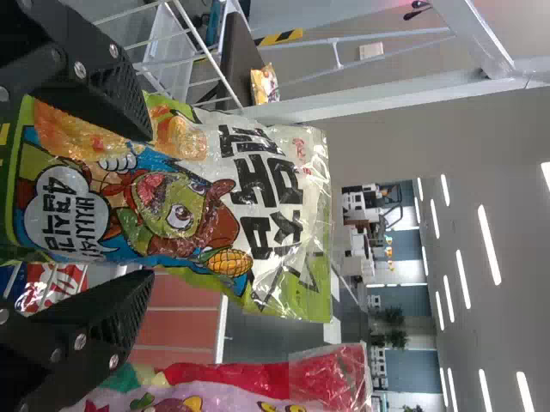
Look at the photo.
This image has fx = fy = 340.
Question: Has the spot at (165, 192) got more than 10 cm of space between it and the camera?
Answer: yes

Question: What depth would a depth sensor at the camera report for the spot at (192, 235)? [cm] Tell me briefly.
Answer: About 18.4 cm.

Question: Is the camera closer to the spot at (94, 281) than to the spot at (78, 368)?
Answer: no

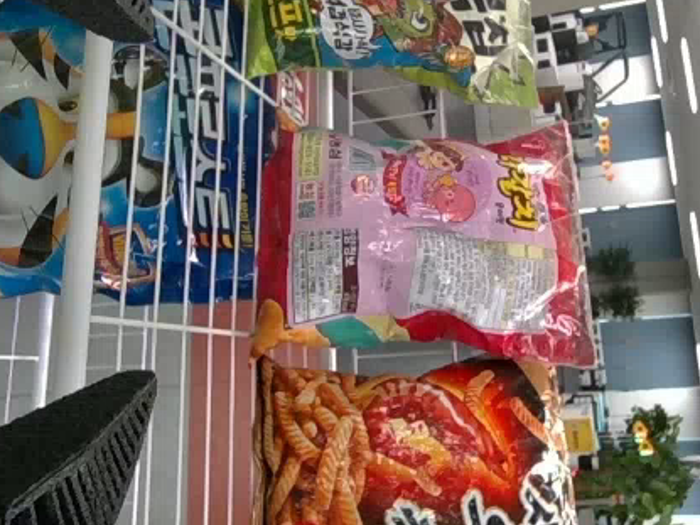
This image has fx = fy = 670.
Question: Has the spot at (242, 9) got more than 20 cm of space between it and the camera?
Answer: yes

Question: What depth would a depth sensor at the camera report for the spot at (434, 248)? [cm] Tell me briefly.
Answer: About 40.1 cm.

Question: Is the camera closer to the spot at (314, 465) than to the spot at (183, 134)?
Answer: yes

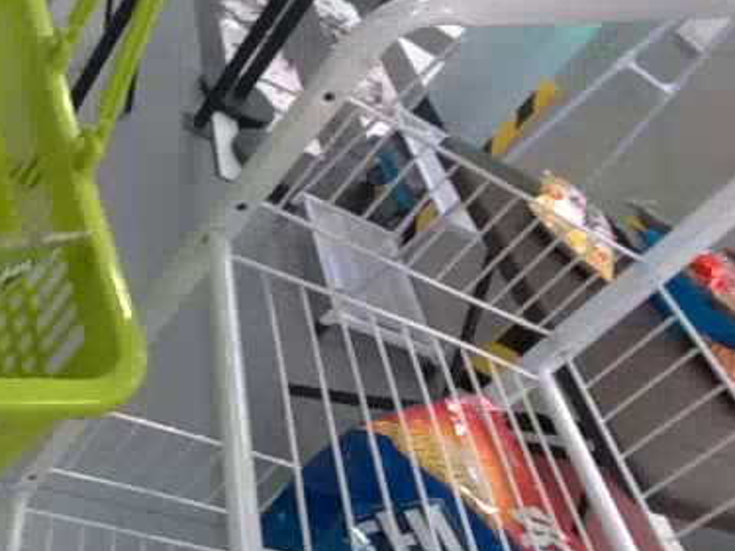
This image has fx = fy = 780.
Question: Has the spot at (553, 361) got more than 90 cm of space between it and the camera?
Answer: no

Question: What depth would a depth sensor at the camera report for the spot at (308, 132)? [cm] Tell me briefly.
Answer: About 36.8 cm.

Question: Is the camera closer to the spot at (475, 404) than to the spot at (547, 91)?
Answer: yes

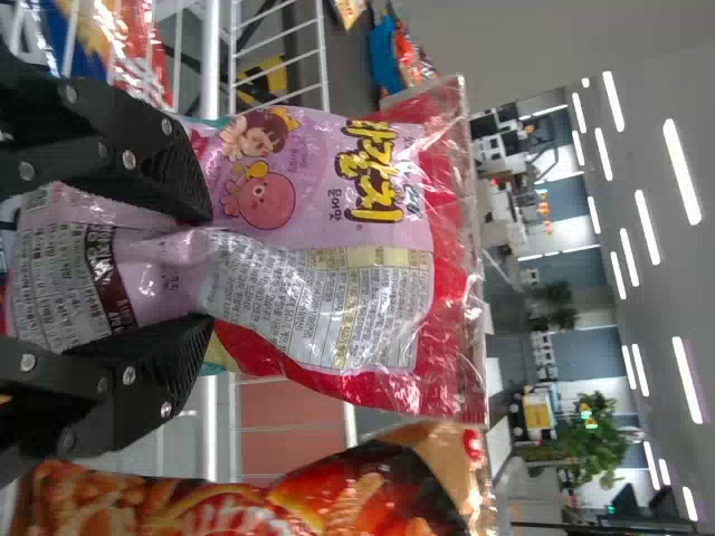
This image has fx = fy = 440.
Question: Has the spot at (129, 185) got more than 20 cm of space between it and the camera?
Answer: no

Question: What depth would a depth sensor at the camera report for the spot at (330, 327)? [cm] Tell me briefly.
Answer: About 14.1 cm.

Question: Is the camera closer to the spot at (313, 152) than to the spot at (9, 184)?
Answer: no

